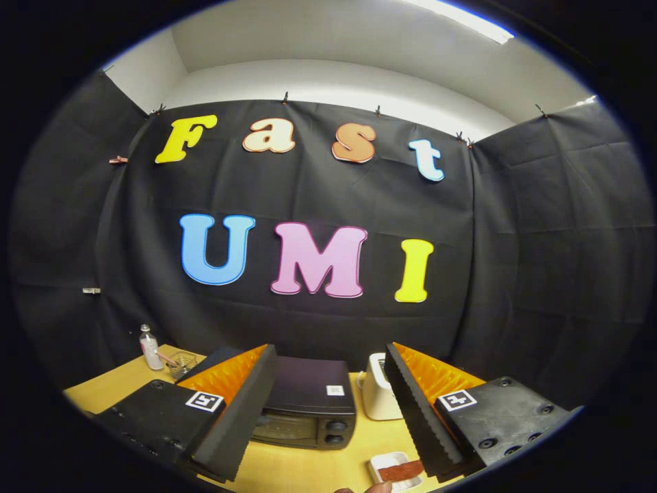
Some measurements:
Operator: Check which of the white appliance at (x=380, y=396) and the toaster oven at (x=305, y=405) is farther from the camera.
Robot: the white appliance
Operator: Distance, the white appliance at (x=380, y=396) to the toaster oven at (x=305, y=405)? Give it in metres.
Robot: 0.210 m
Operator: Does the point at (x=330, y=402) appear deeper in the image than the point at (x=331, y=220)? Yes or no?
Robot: no
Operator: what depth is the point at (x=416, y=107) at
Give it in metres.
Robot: 1.090 m
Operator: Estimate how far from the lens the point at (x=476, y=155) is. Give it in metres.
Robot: 1.031 m
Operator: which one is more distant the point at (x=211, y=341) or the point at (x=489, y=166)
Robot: the point at (x=489, y=166)
